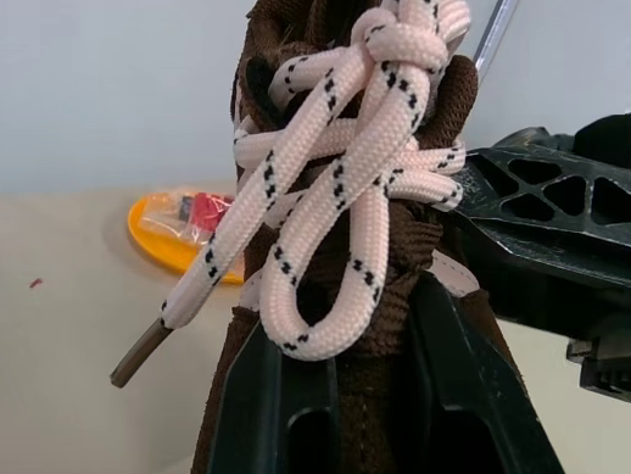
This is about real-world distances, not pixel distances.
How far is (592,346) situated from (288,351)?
8.0 cm

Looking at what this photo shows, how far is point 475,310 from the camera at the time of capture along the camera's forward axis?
0.077 m

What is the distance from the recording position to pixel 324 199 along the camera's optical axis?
66mm

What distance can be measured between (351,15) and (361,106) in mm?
29

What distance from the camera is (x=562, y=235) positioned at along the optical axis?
0.289 feet

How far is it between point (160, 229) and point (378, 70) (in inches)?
18.14

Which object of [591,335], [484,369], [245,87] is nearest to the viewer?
[484,369]

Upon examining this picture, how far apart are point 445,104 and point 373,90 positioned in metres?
0.024

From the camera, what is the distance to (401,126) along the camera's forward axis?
6.5 cm

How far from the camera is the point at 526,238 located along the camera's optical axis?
90 millimetres

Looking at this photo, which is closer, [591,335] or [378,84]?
[378,84]

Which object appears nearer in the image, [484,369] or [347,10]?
[484,369]

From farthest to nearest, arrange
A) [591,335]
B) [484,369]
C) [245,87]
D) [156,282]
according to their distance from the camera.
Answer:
[156,282] → [591,335] → [245,87] → [484,369]

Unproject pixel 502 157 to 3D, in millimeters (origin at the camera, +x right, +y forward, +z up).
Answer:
(37, 96, 16)

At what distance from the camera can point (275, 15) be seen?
96 millimetres

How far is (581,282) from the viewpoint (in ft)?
0.304

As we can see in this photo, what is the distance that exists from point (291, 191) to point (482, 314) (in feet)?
0.118

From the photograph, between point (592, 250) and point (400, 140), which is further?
point (592, 250)

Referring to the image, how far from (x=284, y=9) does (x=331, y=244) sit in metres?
0.051

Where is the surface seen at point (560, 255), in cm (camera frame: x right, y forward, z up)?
(4.6, 9.0, -0.3)

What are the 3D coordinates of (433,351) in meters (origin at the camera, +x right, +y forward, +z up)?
(0.016, 0.064, -0.015)

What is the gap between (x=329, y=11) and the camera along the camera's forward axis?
0.088m

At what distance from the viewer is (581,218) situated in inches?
3.48
